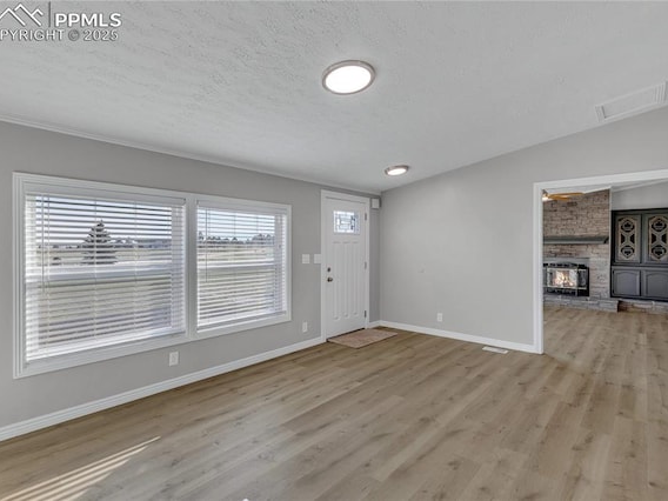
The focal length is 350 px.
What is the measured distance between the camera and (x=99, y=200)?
3.05m

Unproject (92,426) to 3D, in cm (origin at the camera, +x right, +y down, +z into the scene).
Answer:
(-187, 136, 278)

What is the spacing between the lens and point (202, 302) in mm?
3748

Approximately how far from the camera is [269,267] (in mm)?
4420

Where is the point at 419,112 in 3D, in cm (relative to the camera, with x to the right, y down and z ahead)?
(79, -127, 314)

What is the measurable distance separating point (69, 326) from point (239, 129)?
7.00 feet

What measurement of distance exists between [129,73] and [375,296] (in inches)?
184

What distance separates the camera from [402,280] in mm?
5750

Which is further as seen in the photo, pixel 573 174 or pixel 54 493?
pixel 573 174

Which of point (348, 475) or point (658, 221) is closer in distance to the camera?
point (348, 475)

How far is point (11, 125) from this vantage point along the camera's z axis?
2646 mm

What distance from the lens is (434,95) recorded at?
287 cm

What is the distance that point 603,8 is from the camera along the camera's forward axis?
204cm

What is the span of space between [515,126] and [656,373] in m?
3.13

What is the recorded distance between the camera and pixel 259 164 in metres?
4.04

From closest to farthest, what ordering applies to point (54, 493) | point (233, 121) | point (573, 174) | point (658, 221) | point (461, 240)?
point (54, 493)
point (233, 121)
point (573, 174)
point (461, 240)
point (658, 221)

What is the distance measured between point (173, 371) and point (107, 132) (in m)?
2.25

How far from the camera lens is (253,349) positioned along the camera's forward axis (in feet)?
13.7

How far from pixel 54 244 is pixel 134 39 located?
5.94ft

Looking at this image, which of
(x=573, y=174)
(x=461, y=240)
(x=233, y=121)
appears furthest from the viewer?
(x=461, y=240)

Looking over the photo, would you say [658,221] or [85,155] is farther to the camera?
[658,221]

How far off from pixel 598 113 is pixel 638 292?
6079 millimetres

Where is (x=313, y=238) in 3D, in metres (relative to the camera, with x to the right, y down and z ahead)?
(-0.28, -0.18, 4.91)
